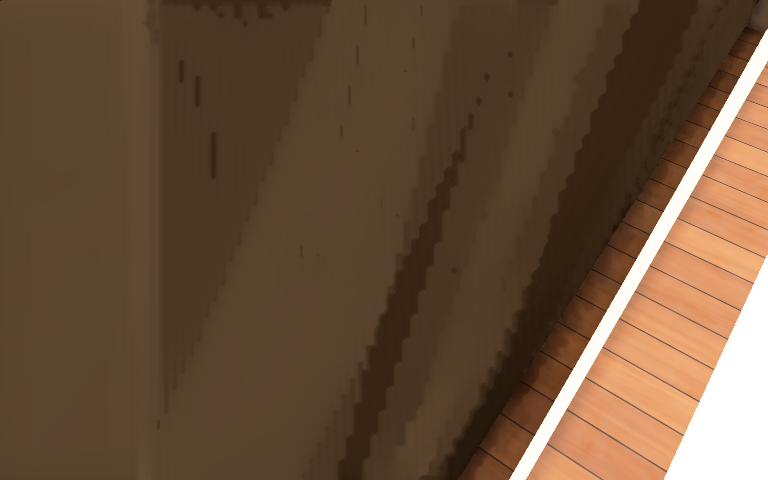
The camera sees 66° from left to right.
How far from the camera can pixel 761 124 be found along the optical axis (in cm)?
155.0

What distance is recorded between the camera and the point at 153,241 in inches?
5.76

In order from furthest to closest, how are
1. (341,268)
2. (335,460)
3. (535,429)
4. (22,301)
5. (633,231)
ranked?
(633,231), (535,429), (335,460), (341,268), (22,301)

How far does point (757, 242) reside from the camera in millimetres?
1347

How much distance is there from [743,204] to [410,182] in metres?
1.423

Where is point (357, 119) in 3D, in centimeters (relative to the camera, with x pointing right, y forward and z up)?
(-0.9, 19.8, 4.0)

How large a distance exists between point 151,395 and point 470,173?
0.665 ft

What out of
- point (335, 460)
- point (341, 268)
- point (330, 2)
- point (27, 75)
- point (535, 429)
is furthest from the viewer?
point (535, 429)

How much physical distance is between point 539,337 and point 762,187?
777 millimetres

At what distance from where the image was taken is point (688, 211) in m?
1.407

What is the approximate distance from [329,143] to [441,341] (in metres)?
0.291

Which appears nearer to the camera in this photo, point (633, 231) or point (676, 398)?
point (676, 398)

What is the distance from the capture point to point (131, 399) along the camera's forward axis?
0.169 meters

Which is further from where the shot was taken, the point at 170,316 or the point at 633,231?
the point at 633,231

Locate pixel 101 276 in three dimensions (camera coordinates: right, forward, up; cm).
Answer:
(-6.5, 13.8, -0.8)

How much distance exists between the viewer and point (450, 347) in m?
0.492

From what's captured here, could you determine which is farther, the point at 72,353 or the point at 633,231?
the point at 633,231

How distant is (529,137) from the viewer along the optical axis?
15.15 inches

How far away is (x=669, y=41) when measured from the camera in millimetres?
682

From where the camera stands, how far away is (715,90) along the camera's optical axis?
1630mm

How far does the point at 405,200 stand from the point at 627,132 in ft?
1.922

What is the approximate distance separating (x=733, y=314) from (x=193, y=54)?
1377mm

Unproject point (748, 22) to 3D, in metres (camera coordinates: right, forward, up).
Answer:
(1.077, 1.763, 0.643)
